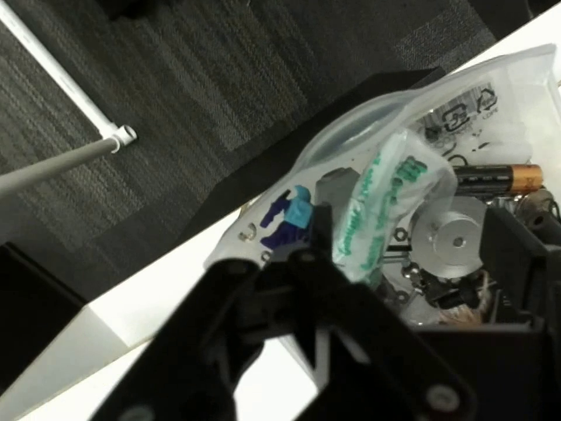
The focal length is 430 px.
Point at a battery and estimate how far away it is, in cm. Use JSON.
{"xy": [489, 180], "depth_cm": 20.2}
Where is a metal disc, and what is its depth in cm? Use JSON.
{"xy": [445, 225], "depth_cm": 20.6}
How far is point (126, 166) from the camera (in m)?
1.143
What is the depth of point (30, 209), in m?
1.155
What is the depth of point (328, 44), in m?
1.113
